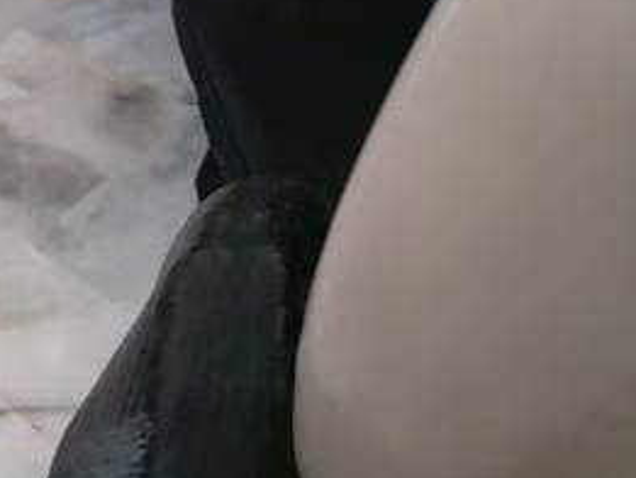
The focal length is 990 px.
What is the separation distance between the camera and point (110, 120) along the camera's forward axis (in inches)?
45.22

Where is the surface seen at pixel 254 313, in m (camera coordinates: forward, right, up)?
(0.068, -0.004, -0.005)

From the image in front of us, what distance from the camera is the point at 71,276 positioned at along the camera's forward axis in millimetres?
993

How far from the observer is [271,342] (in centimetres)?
6.6

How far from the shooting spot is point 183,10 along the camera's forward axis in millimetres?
883

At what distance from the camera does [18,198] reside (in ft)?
3.482

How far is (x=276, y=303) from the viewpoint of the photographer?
6.9 centimetres

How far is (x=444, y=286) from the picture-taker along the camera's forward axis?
0.067 meters

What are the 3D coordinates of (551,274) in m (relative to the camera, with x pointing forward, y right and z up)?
(0.064, 0.015, -0.002)

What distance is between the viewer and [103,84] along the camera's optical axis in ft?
3.909

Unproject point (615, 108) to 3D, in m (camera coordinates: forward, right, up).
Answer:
(0.057, 0.017, 0.007)

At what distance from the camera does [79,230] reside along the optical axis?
1.033m
